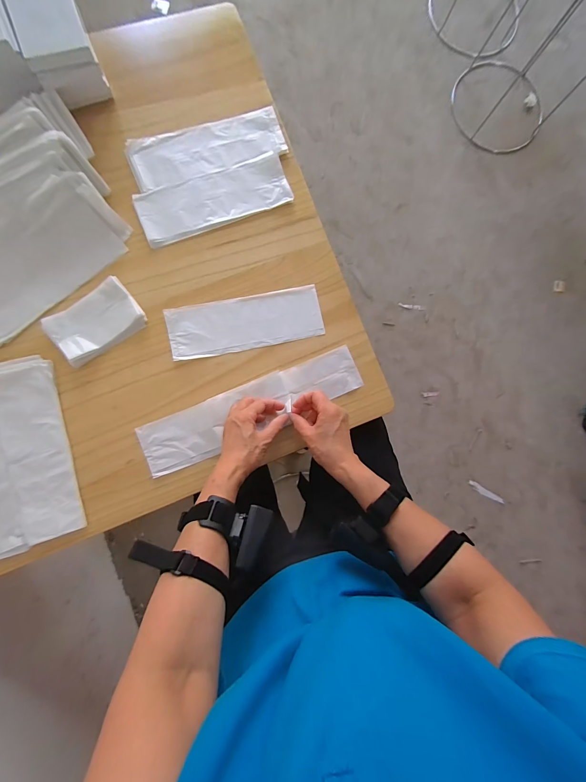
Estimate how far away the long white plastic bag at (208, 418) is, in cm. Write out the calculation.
Edge pixels: (144, 456), (357, 368)
Physical span ≈ 36.3 cm
Apparent span = √((357 − 144)² + (456 − 368)²) = 230 px
Focal length ≈ 320 px
Distance = focal length × physical span ÷ apparent span = 320 × 36.3 ÷ 230 = 50.5 cm
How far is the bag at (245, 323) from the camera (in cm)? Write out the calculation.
Edge pixels: (168, 337), (320, 311)
Physical span ≈ 25.2 cm
Apparent span = √((320 − 168)² + (337 − 311)²) = 154 px
Distance = focal length × physical span ÷ apparent span = 320 × 25.2 ÷ 154 = 52.4 cm
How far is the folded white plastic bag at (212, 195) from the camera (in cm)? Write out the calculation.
Edge pixels: (140, 224), (285, 175)
Physical span ≈ 25.4 cm
Apparent span = √((285 − 140)² + (224 − 175)²) = 153 px
Distance = focal length × physical span ÷ apparent span = 320 × 25.4 ÷ 153 = 53.1 cm
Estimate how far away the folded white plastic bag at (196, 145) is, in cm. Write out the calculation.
Edge pixels: (130, 167), (281, 127)
Physical span ≈ 26.0 cm
Apparent span = √((281 − 130)² + (167 − 127)²) = 156 px
Distance = focal length × physical span ÷ apparent span = 320 × 26.0 ÷ 156 = 53.3 cm
